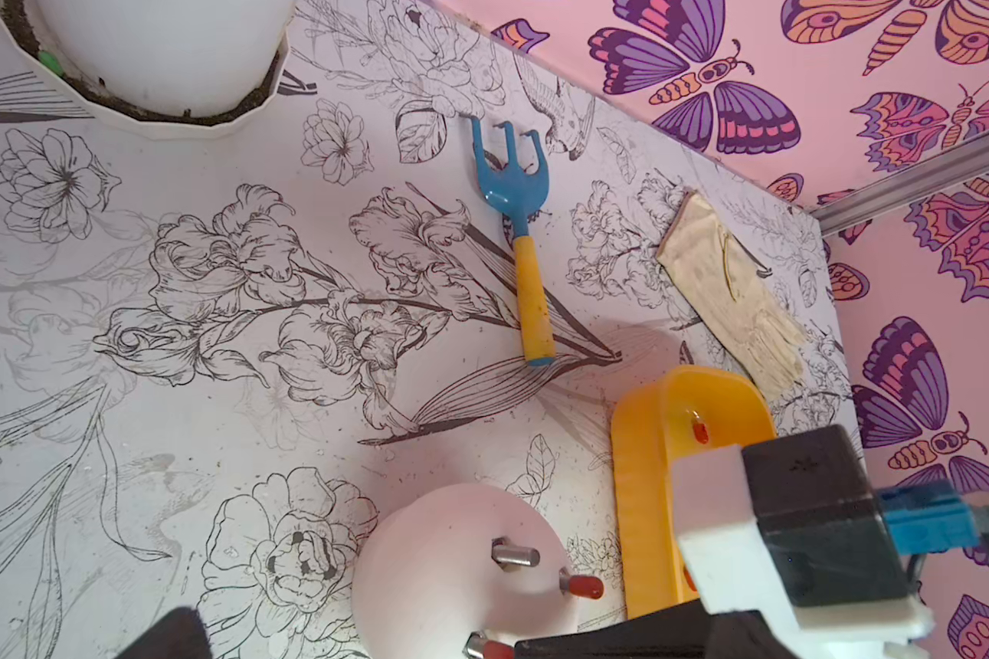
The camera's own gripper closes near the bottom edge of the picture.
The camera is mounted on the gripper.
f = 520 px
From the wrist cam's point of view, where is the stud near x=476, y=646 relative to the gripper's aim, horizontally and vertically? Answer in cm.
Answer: You'd go 0.7 cm right and 12.6 cm down.
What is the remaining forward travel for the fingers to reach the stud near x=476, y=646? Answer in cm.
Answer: Around 8.7 cm forward.
